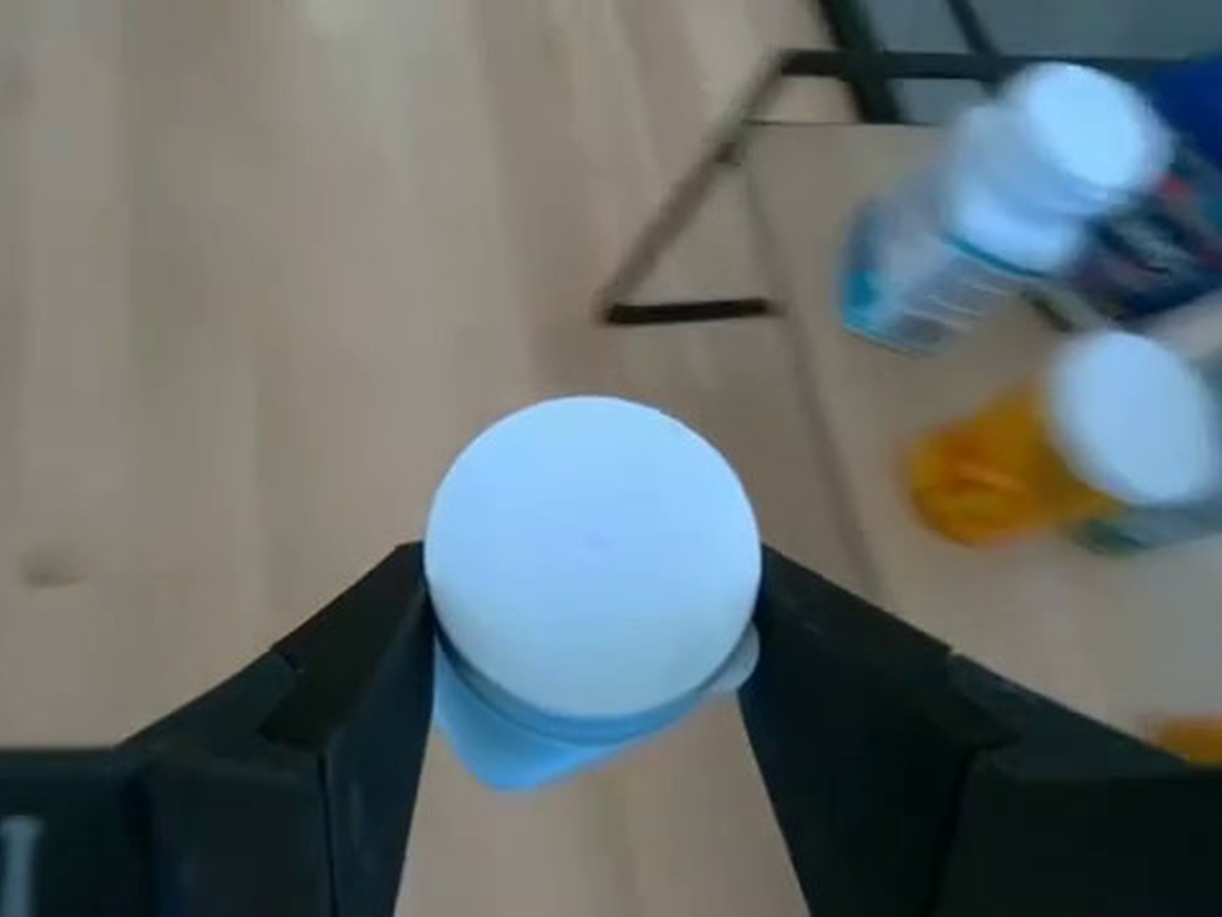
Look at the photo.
estimated width of the white-capped bottle	3.7 centimetres
the white-capped bottle distance from lens	9.4 centimetres
